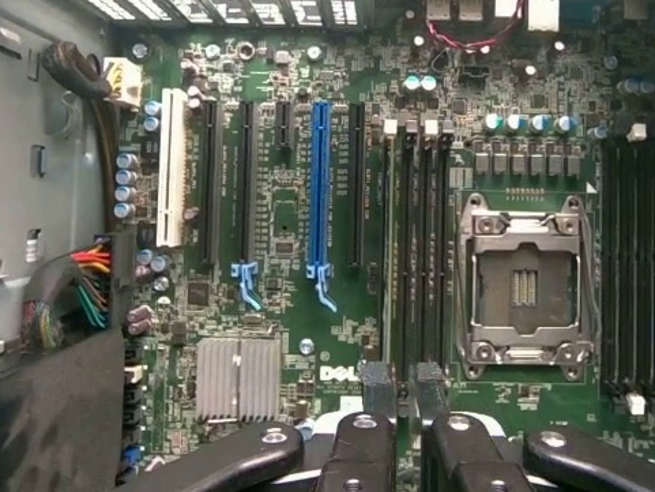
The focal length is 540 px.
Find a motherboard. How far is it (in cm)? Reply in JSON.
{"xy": [346, 202], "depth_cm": 30.5}
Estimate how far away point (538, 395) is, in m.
0.301
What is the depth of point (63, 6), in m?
0.261
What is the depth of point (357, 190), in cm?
30.1
